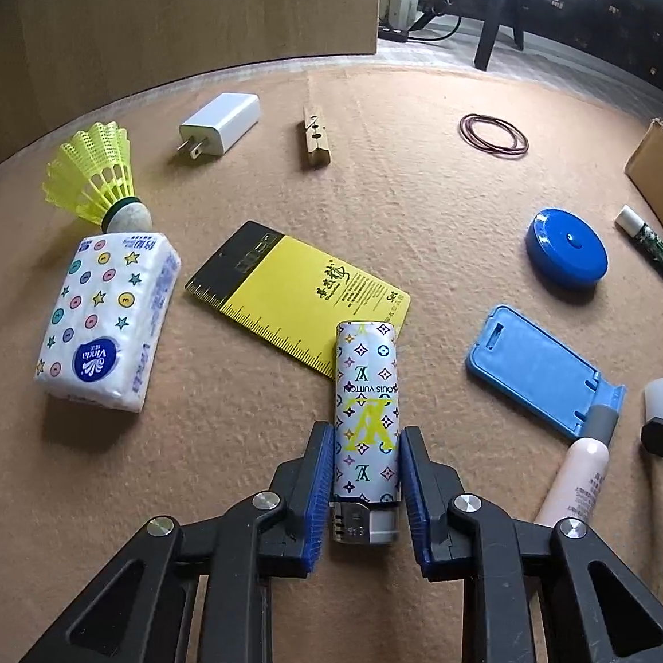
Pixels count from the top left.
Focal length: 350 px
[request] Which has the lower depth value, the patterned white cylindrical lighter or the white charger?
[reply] That's the patterned white cylindrical lighter.
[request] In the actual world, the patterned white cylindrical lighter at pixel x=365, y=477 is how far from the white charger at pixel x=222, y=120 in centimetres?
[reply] 21.0 cm
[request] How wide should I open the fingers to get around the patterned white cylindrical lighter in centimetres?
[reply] Roughly 2.2 cm.
